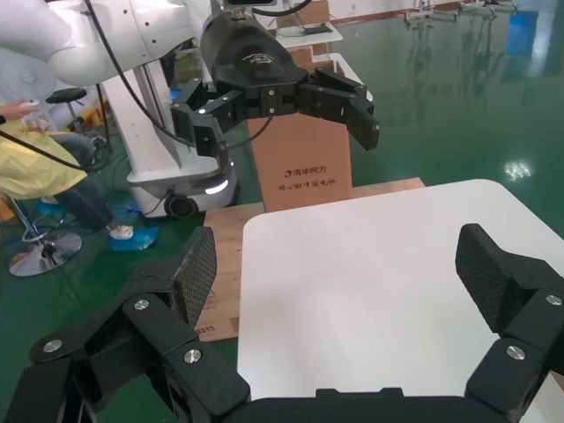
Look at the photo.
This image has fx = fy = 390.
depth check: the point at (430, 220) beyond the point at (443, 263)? Yes.
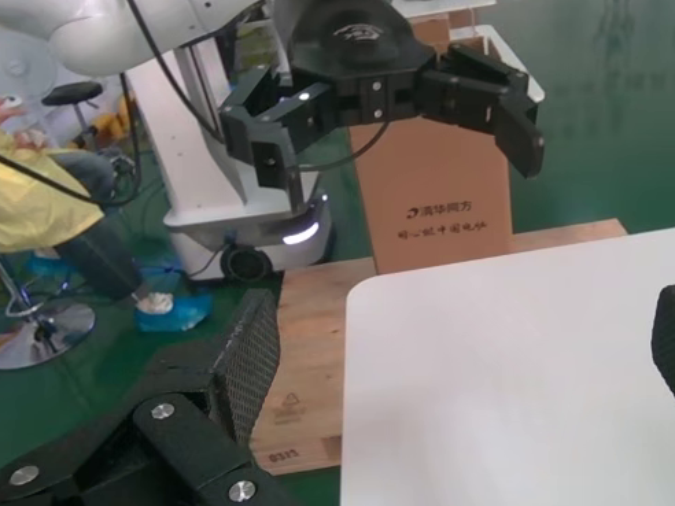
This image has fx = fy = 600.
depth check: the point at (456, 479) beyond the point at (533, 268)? No.
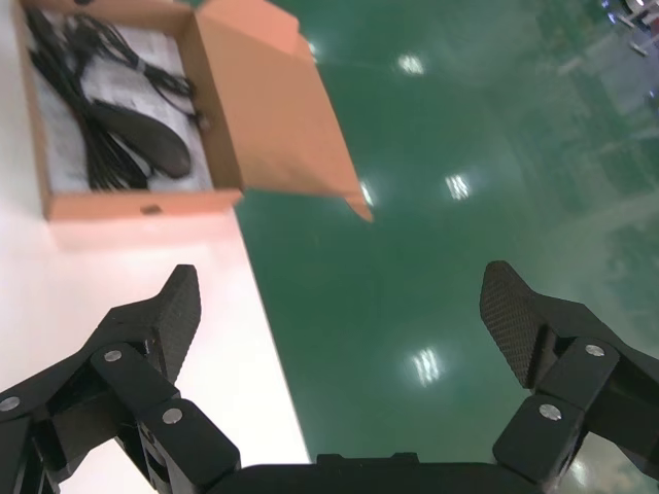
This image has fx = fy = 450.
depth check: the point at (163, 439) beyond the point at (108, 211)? No.
